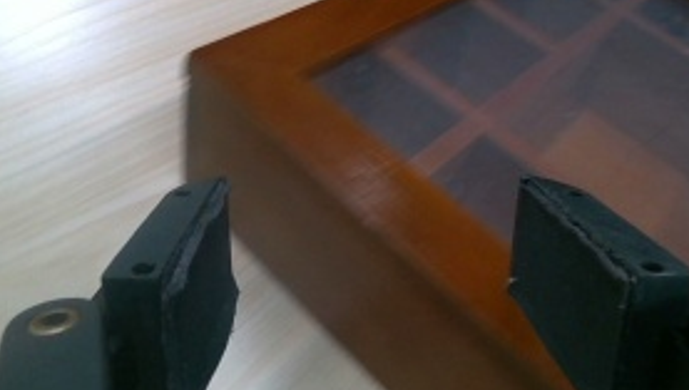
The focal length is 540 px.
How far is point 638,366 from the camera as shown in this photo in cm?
7.3

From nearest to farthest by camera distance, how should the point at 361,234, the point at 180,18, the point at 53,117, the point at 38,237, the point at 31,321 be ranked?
the point at 31,321
the point at 361,234
the point at 38,237
the point at 53,117
the point at 180,18

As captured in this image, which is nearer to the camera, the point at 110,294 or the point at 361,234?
the point at 110,294

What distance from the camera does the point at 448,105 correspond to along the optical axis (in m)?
0.18

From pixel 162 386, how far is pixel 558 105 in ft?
0.57

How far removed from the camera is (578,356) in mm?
82

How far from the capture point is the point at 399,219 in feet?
0.46

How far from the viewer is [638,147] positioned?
19.4 cm

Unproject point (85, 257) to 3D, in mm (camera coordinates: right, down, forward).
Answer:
(-84, 20, 172)

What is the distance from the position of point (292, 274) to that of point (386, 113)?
60 millimetres

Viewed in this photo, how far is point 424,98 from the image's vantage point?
181 millimetres

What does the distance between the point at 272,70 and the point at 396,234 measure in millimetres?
65

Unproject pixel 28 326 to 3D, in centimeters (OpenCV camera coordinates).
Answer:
(-3.9, 1.6, 6.6)

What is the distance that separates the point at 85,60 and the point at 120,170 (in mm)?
63

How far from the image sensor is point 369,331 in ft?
0.53

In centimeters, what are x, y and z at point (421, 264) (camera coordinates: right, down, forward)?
(1.9, 1.7, 13.5)

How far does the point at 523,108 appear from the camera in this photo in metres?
0.19

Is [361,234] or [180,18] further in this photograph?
[180,18]

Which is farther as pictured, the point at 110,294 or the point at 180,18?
the point at 180,18

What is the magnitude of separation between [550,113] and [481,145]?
0.124ft

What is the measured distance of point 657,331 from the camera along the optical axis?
0.07m

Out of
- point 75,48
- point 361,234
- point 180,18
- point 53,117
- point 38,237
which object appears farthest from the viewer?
point 180,18

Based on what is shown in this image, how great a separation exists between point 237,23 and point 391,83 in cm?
11.7
